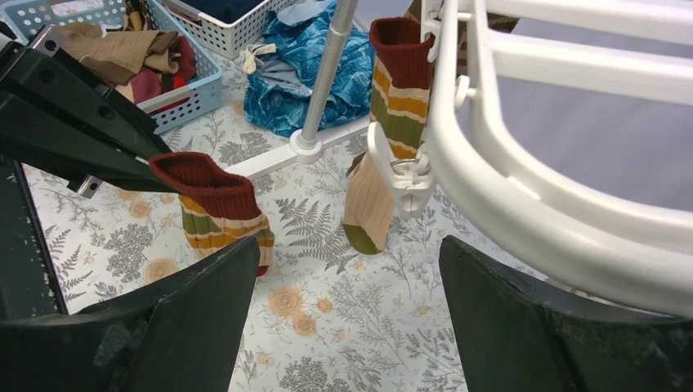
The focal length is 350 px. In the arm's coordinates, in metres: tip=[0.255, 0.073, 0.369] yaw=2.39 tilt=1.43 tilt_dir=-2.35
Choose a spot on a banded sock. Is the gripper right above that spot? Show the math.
Banded sock: at (225, 218)
Where the gripper would land: (290, 360)
Error right in the image: about -0.070 m
Error up in the image: about 0.060 m
Image right, in the arm's axes = (cos(yaw), sin(yaw)) = (cos(2.39), sin(2.39)) = (-0.731, 0.683)
Image up, in the arm's axes = (-sin(yaw), cos(yaw)) = (-0.683, -0.731)
Move = error right * image right + error up * image up = -0.070 * (-0.731, 0.683) + 0.060 * (-0.683, -0.731) = (0.010, -0.092) m
Target = tip + move = (0.255, 0.073) + (0.010, -0.092) = (0.265, -0.019) m
Distance to move = sqrt(0.010^2 + (-0.092)^2) = 0.093 m
Lined up (within 0.02 m)? 0.093 >= 0.02, so no
